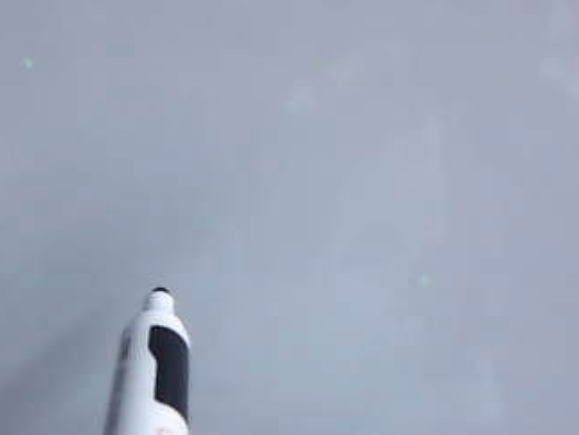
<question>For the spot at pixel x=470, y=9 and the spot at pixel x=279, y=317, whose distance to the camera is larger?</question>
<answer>Looks like the spot at pixel x=279, y=317.</answer>
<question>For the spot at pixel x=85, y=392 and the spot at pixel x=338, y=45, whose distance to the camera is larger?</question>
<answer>Looks like the spot at pixel x=85, y=392.</answer>
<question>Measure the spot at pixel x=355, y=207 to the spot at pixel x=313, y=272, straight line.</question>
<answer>Somewhere around 0.028 m.</answer>
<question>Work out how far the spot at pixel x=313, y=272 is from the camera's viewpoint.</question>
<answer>I'd say 0.288 m.</answer>
